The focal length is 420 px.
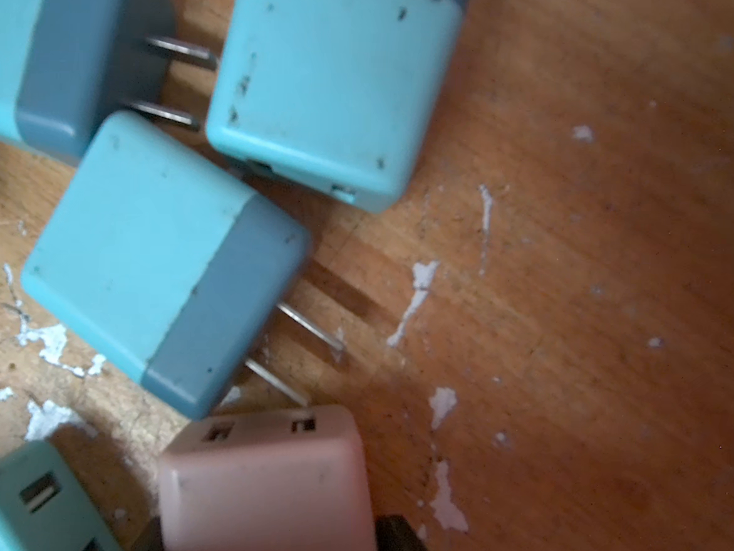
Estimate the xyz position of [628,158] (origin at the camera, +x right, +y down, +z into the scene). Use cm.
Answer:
(5.7, -2.4, 11.3)

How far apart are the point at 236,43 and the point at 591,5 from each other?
0.275 feet

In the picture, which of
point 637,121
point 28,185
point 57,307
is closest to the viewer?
point 57,307

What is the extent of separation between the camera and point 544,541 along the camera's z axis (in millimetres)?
108

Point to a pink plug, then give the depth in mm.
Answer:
(265, 488), 73 mm

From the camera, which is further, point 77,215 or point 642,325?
point 642,325

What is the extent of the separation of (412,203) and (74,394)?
0.095 meters

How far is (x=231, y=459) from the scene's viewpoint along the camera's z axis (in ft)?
0.236

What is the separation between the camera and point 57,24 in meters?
0.070

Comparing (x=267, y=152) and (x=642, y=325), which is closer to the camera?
(x=267, y=152)

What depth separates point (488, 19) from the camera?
0.109m

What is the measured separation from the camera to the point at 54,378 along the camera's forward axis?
0.092 m

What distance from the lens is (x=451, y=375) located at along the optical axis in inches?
4.16

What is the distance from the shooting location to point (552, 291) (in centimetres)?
10.9

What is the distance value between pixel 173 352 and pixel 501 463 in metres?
0.080

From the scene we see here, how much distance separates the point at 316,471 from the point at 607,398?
0.239 ft

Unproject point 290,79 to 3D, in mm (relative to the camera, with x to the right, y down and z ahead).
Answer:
(-15, -33, 77)

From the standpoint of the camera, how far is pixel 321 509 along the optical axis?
0.245 ft
